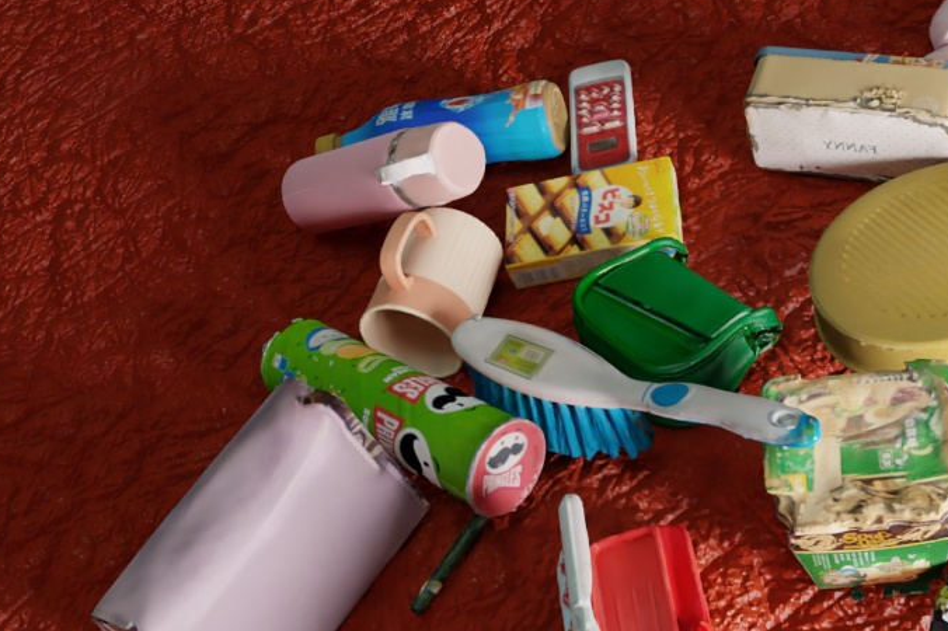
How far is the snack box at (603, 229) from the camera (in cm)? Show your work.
Edges: (504, 241), (680, 204)
Actual size across the view ≈ 14.3 cm
Size in the image = √((680 - 504)² + (241 - 204)²) = 180 px
Focal length ≈ 1290 px
Depth = focal length × actual size / size in the image = 1290 × 14.3 / 180 = 102.5 cm
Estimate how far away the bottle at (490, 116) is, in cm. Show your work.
Edges: (316, 139), (567, 121)
Actual size across the view ≈ 21.6 cm
Size in the image = √((567 - 316)² + (139 - 121)²) = 252 px
Depth = focal length × actual size / size in the image = 1290 × 21.6 / 252 = 110.6 cm
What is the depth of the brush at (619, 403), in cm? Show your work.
Edges: (452, 333), (810, 445)
Actual size across the view ≈ 24.5 cm
Size in the image = √((810 - 452)² + (445 - 333)²) = 375 px
Depth = focal length × actual size / size in the image = 1290 × 24.5 / 375 = 84.3 cm
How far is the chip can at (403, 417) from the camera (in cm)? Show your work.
Edges: (262, 352), (536, 484)
Actual size across the view ≈ 21.9 cm
Size in the image = √((536 - 262)² + (484 - 352)²) = 304 px
Depth = focal length × actual size / size in the image = 1290 × 21.9 / 304 = 92.9 cm
